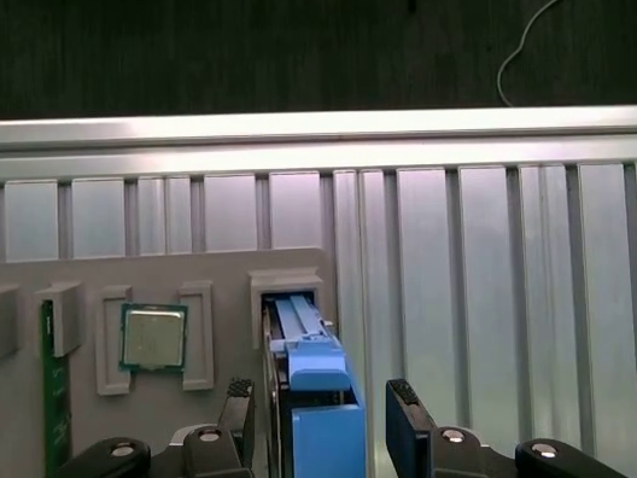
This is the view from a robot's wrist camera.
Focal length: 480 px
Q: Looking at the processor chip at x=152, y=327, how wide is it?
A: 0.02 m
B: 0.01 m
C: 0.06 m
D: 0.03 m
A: D
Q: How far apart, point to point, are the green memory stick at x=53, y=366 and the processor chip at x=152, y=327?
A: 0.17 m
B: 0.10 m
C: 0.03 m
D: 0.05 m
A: D
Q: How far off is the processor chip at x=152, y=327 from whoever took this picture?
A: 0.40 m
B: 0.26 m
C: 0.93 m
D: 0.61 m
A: B
